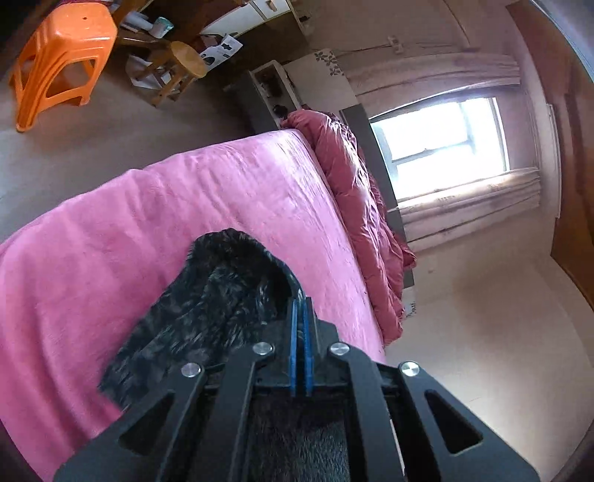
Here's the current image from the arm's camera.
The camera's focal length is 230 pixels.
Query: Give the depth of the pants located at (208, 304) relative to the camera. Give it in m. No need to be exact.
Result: 0.17 metres
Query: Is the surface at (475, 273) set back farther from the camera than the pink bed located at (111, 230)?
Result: yes
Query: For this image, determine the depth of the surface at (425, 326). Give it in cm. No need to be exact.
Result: 248 centimetres
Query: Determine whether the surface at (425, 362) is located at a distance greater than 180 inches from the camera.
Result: no
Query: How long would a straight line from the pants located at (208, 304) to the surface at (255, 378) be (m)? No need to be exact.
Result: 0.12 metres
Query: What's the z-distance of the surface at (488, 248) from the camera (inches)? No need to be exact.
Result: 80 inches
